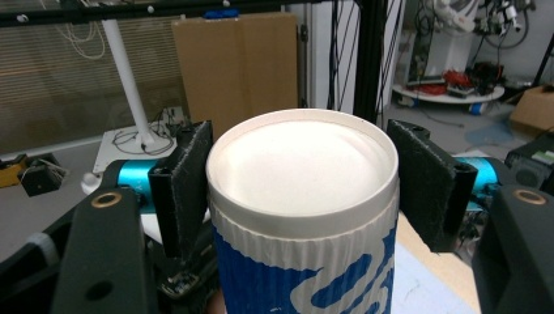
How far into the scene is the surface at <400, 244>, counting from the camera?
48 centimetres
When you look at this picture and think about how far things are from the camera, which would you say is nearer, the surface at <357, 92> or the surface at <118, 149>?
the surface at <357, 92>
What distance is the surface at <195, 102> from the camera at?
172 centimetres
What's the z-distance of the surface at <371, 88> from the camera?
127 centimetres
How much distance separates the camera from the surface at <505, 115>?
237 centimetres
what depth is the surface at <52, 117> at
205 centimetres
